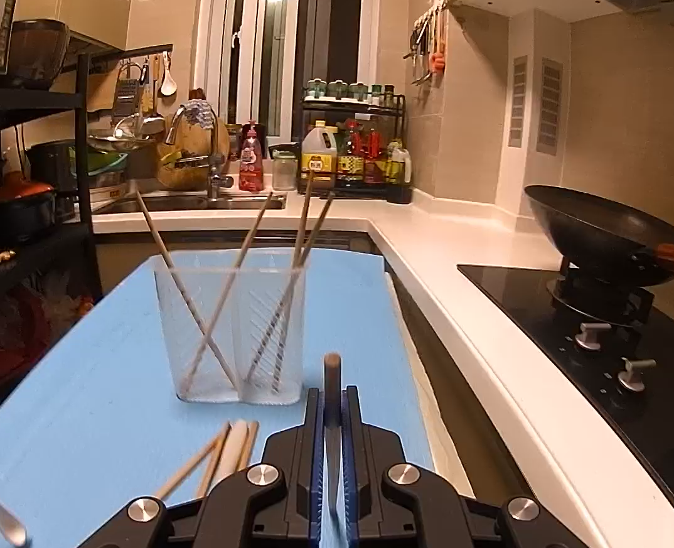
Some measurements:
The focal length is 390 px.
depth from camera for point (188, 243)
Approx. 1035 mm

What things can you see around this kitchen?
Wok, stove, sink, faucet, bottles, clear container, sticks, shelves

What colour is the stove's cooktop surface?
Black

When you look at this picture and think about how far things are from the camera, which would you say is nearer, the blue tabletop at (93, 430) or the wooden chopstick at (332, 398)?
The wooden chopstick

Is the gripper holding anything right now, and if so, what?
A thin stick, likely a chopstick

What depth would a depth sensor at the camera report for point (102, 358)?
Approx. 440 mm

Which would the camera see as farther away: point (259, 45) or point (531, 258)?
Point (259, 45)

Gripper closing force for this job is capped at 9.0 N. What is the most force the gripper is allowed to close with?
The gripper's closing force is capped at 9.0 N.

